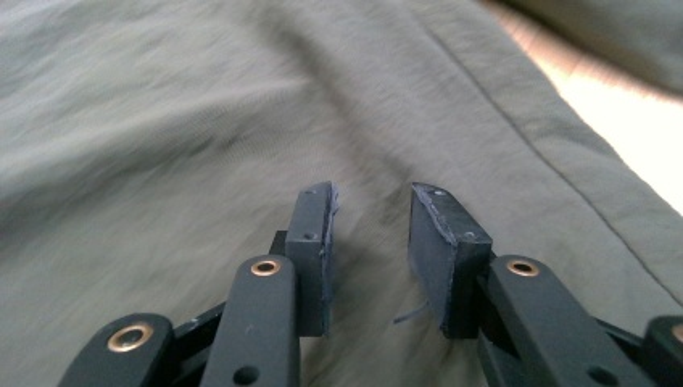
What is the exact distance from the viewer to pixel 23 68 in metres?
0.17

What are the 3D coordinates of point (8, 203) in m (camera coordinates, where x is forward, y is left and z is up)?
(0.121, 0.116, -0.004)

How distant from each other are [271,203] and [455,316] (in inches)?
3.13

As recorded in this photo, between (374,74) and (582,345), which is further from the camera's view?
(374,74)

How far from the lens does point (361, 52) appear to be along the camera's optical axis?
167mm

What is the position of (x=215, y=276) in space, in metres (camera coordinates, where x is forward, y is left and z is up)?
(0.112, 0.041, -0.026)

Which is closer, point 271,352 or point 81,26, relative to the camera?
point 271,352

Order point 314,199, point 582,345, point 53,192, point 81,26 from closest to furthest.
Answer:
point 582,345 → point 314,199 → point 53,192 → point 81,26

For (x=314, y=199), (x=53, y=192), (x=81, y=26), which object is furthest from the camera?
(x=81, y=26)

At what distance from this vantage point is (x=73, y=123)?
0.527 feet

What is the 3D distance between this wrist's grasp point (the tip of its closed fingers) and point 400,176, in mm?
22

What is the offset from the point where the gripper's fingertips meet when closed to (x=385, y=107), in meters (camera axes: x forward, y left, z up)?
(0.035, -0.009, 0.044)

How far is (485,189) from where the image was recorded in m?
0.12

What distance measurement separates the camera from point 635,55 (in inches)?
6.06

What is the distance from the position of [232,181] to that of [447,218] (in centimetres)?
9.6

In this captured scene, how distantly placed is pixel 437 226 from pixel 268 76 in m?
0.13

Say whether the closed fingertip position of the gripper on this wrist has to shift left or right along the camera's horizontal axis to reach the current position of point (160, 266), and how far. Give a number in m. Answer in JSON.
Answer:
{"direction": "left", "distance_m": 0.071}

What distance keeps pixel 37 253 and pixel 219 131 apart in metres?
0.08

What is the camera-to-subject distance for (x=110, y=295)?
0.360ft

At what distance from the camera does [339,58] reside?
0.17m

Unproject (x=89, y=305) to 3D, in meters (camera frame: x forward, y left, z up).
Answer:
(0.107, 0.078, -0.034)

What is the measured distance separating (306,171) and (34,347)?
98 millimetres

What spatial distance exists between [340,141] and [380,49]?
0.176 feet

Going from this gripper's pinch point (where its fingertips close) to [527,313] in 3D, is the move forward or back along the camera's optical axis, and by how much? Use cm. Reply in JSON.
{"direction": "back", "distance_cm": 5.7}

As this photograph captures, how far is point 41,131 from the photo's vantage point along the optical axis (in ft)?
0.51

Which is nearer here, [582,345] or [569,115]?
[582,345]

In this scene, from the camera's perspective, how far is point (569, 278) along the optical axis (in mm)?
98
